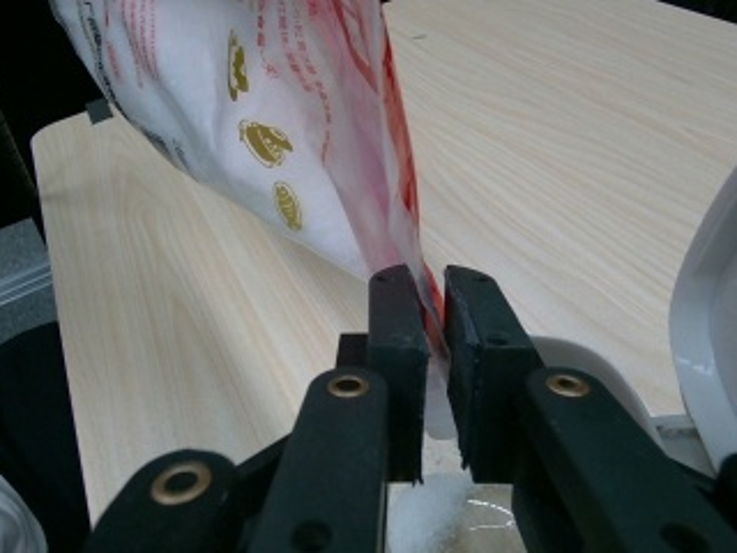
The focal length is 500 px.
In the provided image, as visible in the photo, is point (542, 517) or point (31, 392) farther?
point (31, 392)

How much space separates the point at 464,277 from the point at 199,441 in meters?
0.187

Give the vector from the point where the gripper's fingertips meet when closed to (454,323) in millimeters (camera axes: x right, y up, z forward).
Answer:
(4, -2, -19)

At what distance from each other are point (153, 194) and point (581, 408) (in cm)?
38.3

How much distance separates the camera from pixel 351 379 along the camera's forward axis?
0.073 metres

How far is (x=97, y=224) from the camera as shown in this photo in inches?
14.62

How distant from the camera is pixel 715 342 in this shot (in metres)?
0.109

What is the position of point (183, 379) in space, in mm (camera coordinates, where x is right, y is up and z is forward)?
(-98, -54, 268)

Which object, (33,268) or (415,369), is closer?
(415,369)

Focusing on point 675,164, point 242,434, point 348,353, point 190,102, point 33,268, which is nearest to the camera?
point 348,353

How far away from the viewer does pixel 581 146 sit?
1.154ft

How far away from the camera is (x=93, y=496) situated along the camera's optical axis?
0.232 m

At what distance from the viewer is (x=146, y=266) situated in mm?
333

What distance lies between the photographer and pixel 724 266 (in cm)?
10.7

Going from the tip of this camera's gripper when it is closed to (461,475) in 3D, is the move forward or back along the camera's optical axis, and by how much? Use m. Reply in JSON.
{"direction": "forward", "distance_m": 0.094}

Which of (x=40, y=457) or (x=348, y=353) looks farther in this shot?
(x=40, y=457)

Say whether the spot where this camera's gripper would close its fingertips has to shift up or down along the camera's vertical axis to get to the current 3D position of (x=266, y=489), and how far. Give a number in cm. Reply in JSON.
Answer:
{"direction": "down", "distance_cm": 2.2}

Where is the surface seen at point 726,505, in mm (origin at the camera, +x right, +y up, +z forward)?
(41, -26, 56)

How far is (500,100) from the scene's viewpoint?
407 mm

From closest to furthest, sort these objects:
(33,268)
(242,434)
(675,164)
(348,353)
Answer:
1. (348,353)
2. (242,434)
3. (675,164)
4. (33,268)

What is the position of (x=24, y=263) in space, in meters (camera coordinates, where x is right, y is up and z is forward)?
(-0.875, 0.032, 1.292)

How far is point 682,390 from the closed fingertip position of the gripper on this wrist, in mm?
64

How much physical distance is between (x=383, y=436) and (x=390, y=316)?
28 millimetres

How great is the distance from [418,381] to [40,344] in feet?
1.372

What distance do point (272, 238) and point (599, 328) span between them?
0.205 metres

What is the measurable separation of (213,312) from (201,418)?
6.8 cm

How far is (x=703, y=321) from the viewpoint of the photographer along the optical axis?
0.366ft
